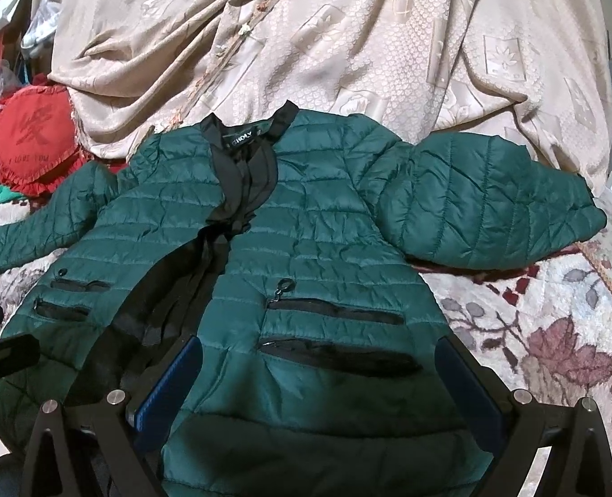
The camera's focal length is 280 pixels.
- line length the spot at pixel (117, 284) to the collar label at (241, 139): 29.6cm.
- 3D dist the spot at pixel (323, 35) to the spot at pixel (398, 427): 57.7cm.
